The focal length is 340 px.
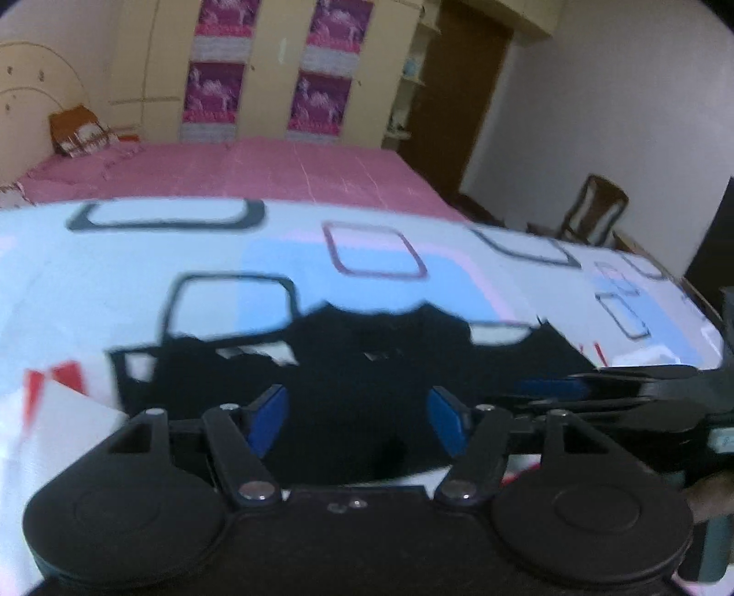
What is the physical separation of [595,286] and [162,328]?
2.127 ft

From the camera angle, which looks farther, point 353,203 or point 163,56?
point 163,56

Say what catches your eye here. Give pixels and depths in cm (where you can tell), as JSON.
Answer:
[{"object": "wooden chair", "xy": [596, 211], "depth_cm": 194.6}, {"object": "cushion", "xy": [77, 130]}, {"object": "small black shirt", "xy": [367, 366], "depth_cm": 24.4}, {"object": "pink cover", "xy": [257, 174], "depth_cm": 117.3}]

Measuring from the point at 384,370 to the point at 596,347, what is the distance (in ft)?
0.877

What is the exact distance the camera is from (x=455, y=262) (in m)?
0.424

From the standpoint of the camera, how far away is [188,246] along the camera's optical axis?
309 millimetres

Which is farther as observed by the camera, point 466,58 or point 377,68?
point 466,58

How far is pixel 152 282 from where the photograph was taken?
257 mm

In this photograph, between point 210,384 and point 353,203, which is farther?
point 353,203

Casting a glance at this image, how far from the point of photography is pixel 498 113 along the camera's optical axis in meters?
2.745

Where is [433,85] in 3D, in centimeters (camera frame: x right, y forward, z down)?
(62.3, 248.1, -203.8)

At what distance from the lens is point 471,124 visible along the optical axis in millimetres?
2840

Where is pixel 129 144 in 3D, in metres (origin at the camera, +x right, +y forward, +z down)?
(-1.272, 1.360, -0.936)

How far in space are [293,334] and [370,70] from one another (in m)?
2.471

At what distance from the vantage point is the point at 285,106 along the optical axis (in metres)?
1.990

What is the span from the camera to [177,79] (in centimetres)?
158.3

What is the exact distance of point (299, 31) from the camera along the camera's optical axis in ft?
5.386

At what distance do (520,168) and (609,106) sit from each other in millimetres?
1083
